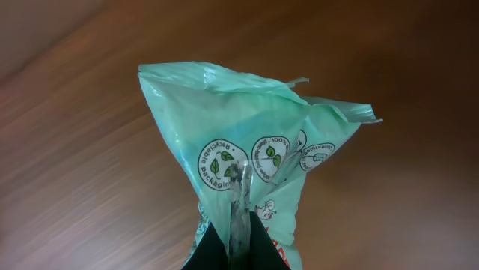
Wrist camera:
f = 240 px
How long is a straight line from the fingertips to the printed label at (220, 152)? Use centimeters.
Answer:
3.1 centimeters
